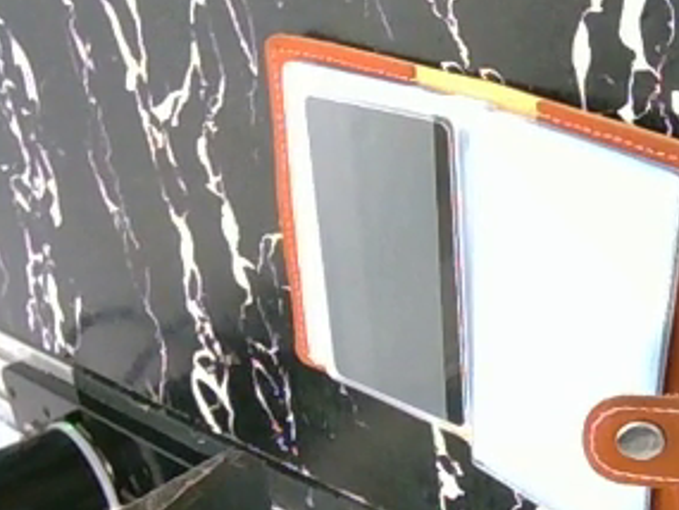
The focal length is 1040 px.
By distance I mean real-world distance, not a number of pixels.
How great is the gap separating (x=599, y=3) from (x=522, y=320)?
0.246ft

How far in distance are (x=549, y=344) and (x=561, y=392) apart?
1.2 cm

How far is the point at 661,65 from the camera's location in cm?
21.0

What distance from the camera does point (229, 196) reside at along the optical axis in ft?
1.185

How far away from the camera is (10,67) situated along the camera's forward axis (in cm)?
46.7

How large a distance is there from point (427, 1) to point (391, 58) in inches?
0.81

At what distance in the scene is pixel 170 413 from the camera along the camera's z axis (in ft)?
1.507

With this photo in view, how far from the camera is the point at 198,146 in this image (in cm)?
36.8

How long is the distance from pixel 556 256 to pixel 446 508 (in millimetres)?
118

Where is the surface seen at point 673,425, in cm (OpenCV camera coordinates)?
(6.5, 3.3, 19.1)

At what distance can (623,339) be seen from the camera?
0.718 feet

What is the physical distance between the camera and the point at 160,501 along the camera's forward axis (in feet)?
0.410

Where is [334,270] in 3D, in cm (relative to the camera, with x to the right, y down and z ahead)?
(0.0, 0.5, 30.5)

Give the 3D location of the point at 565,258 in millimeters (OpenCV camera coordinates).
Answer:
(51, 1, 228)

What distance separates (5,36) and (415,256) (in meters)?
0.253

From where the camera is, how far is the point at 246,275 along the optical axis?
1.208 feet

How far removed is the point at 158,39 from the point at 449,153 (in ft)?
0.486

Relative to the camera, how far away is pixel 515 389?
252 millimetres
